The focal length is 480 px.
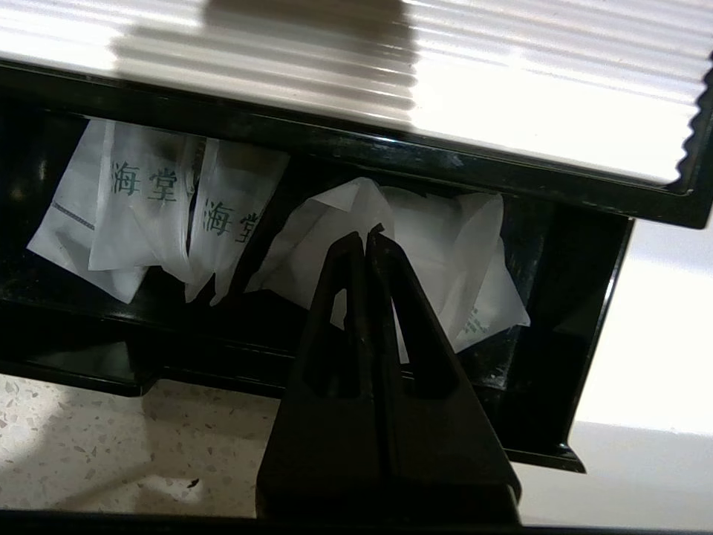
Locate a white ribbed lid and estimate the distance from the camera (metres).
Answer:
(369,67), 0.113 metres

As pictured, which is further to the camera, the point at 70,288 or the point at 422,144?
the point at 70,288

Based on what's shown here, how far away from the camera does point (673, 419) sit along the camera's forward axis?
1.110ft

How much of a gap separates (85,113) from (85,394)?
12.5 cm

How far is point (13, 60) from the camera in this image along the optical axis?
0.106 metres

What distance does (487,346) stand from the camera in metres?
0.178

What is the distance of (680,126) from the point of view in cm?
12.2

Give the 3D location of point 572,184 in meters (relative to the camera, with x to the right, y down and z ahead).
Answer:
(0.052, -0.020, 0.120)

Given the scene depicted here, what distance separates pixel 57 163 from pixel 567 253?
0.173 meters

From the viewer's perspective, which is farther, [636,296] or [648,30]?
[636,296]

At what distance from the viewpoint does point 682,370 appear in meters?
0.340

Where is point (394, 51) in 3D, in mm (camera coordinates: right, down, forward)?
(8, -50, 113)

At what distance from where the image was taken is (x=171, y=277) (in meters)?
0.166

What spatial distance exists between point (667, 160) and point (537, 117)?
0.035 m

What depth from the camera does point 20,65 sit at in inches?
4.15

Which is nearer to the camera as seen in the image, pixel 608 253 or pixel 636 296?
pixel 608 253

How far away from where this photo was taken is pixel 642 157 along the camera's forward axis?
0.123m

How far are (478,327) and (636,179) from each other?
6.7 cm
